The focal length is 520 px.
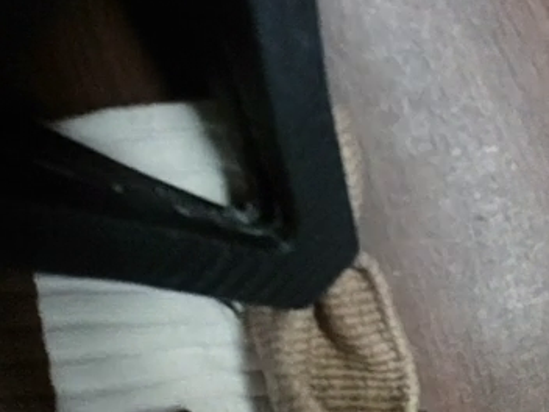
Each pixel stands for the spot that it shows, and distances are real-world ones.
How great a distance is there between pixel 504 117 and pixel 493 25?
19mm

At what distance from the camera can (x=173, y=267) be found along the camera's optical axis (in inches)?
2.61

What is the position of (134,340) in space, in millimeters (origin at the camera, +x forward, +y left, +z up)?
(92, 26, -25)

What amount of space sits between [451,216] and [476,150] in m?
0.014

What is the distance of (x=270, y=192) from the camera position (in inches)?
3.10

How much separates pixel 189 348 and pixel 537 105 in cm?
8.3

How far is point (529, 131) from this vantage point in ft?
0.320

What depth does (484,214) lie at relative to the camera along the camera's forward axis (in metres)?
0.099

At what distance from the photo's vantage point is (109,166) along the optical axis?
2.99 inches

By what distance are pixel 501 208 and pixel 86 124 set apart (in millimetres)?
81

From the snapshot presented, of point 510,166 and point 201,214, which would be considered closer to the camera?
point 201,214

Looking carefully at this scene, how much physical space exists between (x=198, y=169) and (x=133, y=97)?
0.067 ft

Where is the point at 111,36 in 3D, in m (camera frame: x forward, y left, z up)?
(0.091, 0.031, 0.031)

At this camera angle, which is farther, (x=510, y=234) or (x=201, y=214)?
(x=510, y=234)

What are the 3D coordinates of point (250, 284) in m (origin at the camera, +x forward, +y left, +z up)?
(0.077, 0.004, -0.012)

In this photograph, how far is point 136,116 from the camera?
87 millimetres

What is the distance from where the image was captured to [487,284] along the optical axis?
0.101 m

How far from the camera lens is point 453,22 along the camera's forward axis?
0.094m

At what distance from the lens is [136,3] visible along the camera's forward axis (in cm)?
9.0

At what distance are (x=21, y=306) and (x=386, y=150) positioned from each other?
0.075 metres

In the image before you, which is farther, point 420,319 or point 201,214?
point 420,319
